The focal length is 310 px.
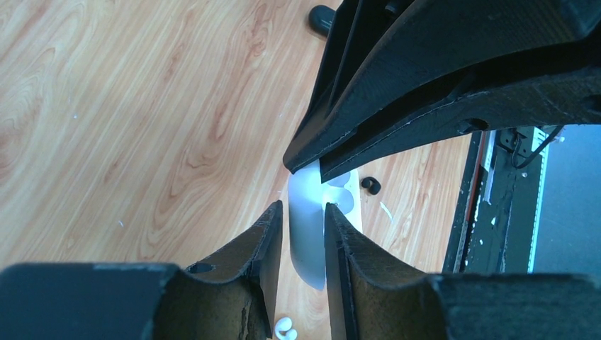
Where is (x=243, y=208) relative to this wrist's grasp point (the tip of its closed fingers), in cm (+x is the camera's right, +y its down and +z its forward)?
(-7.4, 2.5, 21.8)

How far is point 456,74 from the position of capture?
0.081 metres

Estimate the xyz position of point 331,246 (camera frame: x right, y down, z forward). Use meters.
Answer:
(0.009, 0.028, 0.115)

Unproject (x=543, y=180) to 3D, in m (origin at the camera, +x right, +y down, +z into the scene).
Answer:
(0.413, 0.014, 0.528)

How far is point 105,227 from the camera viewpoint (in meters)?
0.320

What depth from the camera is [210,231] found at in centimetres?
35.2

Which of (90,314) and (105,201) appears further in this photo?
(105,201)

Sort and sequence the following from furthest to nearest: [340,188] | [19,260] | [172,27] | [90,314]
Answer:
[172,27] > [19,260] > [340,188] > [90,314]

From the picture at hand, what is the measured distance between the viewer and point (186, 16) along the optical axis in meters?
0.385

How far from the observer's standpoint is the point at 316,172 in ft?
0.451

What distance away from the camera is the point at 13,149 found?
1.005 feet

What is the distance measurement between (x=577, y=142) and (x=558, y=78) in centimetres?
69.3

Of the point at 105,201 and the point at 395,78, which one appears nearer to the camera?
the point at 395,78

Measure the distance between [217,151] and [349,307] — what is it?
1.065ft

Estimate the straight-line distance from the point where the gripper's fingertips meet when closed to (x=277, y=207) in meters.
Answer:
0.020

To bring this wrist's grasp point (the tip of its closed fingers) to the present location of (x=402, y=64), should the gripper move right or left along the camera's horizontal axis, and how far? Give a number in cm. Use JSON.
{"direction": "right", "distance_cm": 2.7}

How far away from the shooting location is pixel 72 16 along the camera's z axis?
34.4 centimetres

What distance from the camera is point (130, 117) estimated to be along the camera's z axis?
1.132 ft

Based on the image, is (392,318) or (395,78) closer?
(392,318)

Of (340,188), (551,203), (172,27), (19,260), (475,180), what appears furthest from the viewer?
(551,203)

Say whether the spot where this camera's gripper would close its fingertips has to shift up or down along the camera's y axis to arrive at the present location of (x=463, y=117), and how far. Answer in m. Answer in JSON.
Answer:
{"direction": "up", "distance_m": 0.034}

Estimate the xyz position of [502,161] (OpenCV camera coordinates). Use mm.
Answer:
(328, -19, 508)

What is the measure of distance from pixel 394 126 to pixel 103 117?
0.349 metres

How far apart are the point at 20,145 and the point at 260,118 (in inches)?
9.86

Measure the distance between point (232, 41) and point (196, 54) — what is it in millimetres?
50

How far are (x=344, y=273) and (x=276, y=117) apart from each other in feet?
1.101

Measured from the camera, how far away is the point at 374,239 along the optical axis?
1.358ft
